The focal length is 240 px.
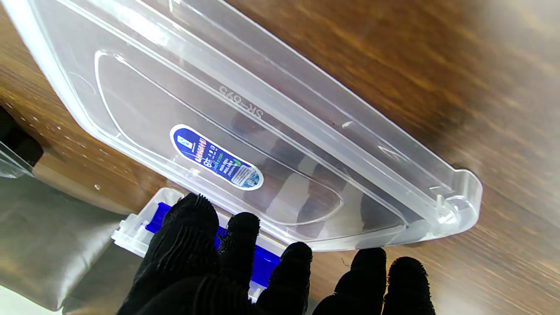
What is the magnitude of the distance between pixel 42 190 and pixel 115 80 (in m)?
0.563

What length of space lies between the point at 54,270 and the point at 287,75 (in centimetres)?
59.3

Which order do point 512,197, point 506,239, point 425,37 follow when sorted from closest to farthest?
point 425,37 → point 512,197 → point 506,239

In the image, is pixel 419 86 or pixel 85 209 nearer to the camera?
pixel 419 86

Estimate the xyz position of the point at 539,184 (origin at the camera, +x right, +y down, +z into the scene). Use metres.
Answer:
(0.087, 0.005, 0.076)

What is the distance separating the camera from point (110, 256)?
48.1 cm

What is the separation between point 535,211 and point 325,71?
9.4 cm

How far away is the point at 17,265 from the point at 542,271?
68.6 centimetres

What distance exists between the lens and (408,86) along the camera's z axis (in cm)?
6.8

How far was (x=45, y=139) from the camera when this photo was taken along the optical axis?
293 millimetres

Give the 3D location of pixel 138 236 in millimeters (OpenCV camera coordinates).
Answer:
(-124, 63, 217)

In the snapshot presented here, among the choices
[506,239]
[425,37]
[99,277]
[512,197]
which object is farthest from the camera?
[99,277]

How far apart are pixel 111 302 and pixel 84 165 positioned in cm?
29.0

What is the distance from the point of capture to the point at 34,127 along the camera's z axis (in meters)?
0.266

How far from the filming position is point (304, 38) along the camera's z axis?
6.8 centimetres

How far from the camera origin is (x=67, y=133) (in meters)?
0.235

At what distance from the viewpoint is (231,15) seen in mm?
66

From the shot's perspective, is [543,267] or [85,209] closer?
[543,267]

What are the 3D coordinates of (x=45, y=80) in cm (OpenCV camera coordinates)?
(-15.5, -5.9, 15.9)

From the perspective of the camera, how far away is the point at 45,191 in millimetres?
488

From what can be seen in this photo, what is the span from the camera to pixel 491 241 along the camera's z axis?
0.112m

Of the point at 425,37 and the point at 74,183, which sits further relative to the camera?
the point at 74,183

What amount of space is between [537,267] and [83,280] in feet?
2.021
